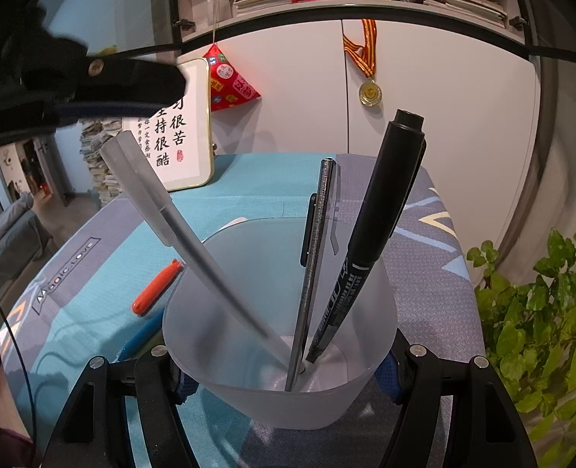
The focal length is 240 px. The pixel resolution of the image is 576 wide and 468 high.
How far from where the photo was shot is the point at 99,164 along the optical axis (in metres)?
1.087

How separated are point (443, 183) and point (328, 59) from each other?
1.397 ft

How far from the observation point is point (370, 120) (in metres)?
0.505

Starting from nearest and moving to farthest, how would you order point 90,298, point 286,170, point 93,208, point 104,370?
point 104,370 < point 90,298 < point 286,170 < point 93,208

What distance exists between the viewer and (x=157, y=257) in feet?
0.764

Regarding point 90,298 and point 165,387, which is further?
point 90,298

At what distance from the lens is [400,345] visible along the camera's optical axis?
78 millimetres

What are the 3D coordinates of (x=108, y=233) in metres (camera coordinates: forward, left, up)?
(0.289, 0.279, 0.004)

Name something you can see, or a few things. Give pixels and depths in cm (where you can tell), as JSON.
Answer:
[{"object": "grey pen", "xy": [184, 224]}, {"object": "frosted pen cup", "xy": [223, 324]}, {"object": "slim dark pen", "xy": [314, 270]}, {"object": "black marker", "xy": [384, 210], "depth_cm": 5.3}, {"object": "orange pen", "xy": [158, 287], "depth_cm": 18.4}]

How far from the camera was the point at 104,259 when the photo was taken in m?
0.239

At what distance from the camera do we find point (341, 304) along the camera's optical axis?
3.10 inches

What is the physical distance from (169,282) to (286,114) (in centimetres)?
52.8

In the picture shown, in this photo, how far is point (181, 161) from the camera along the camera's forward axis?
13.82 inches

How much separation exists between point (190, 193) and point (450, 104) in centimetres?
58.6

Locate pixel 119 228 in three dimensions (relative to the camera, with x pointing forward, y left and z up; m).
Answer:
(0.294, 0.257, 0.010)

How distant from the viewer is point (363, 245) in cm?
6.1
